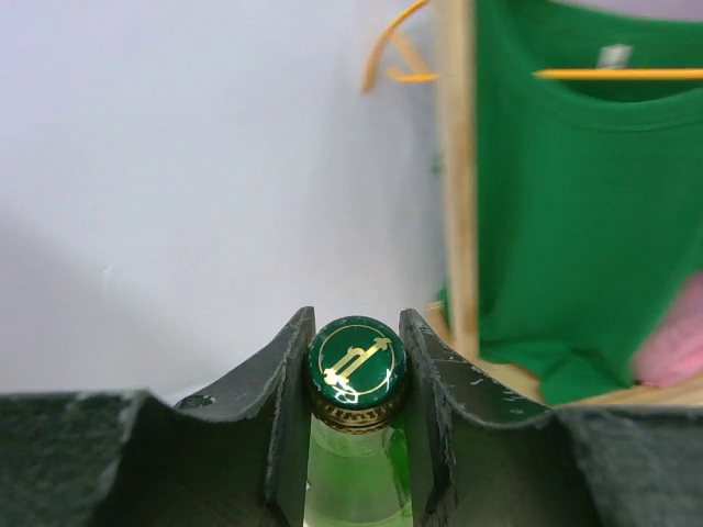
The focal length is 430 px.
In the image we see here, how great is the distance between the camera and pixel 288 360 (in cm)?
9.6

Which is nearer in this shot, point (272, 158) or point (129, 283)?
point (272, 158)

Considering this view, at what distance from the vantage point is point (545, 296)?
1.692ft

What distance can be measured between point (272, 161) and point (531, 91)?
28.4cm

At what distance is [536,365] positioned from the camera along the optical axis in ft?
1.908

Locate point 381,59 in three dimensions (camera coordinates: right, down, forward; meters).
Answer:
(0.027, -0.222, 0.464)

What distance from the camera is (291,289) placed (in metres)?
0.615

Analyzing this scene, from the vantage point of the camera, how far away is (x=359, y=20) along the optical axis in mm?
439

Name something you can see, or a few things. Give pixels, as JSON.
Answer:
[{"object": "green bottle", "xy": [354, 434]}]

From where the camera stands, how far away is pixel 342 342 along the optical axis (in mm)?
113

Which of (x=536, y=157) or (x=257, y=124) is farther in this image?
(x=257, y=124)

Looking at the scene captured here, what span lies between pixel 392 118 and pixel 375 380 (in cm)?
46.4

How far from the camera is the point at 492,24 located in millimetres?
359

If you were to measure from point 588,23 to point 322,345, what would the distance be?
371mm

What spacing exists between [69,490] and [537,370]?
0.621 meters

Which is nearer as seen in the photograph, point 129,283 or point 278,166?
point 278,166

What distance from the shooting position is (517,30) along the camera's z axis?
1.196ft

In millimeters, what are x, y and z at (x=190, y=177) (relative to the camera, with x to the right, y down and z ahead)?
(-191, -100, 491)
